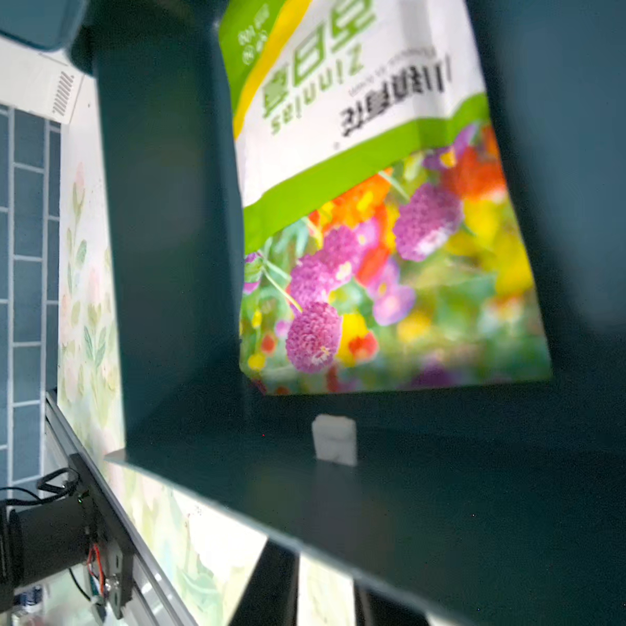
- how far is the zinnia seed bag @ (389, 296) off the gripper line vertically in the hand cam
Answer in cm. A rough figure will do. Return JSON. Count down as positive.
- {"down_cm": -5}
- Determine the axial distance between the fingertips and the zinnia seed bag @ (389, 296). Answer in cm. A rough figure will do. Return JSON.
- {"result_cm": 3}
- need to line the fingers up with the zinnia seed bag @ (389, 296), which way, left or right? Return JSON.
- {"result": "right"}
